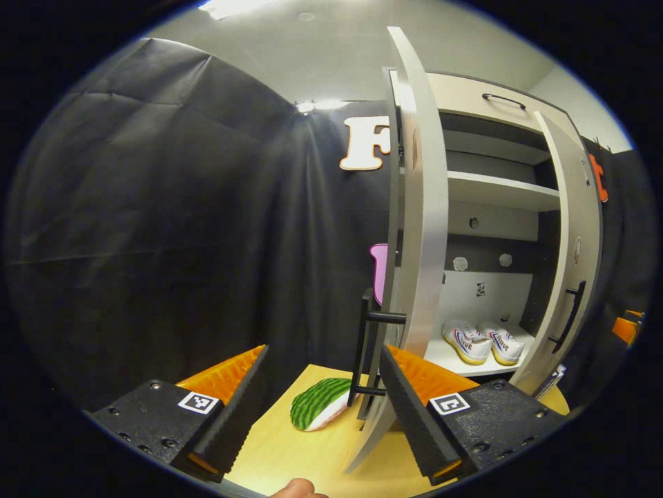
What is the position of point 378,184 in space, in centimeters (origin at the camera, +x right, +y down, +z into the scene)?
(21.8, -34.1, 97.3)

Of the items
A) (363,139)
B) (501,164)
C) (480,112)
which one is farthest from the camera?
(363,139)

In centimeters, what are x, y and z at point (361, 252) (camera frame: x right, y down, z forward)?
(14.4, 2.1, 104.8)

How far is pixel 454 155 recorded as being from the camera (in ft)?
1.724

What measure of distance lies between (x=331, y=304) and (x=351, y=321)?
5.71 inches

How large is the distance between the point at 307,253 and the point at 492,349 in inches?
32.17

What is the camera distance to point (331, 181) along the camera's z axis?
1.019 metres

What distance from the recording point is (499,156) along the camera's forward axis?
1.511 ft

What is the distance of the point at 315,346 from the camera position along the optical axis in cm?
100.9

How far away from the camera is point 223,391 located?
72 millimetres

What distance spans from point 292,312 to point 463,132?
907mm

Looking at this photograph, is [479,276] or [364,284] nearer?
[479,276]

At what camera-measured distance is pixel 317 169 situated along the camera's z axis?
3.174 feet

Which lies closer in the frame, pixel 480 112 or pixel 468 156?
pixel 480 112

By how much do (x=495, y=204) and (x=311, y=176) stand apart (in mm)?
762

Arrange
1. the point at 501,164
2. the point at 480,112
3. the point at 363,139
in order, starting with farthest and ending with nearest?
the point at 363,139
the point at 501,164
the point at 480,112

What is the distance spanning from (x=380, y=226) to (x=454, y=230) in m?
0.460

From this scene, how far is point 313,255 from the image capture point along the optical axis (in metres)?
0.978

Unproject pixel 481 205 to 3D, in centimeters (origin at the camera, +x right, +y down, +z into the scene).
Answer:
(44.6, -14.9, 53.5)

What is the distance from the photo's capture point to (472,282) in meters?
0.576

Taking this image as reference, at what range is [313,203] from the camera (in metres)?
0.986

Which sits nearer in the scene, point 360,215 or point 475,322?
point 475,322

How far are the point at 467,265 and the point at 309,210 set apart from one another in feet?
2.269
